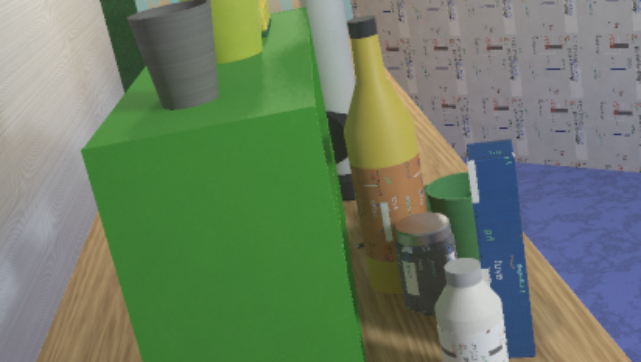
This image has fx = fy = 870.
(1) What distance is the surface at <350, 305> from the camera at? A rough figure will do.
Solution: 688 mm
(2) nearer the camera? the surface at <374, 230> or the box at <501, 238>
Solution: the box at <501, 238>
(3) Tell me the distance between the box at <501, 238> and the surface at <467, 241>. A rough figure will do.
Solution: 186 mm
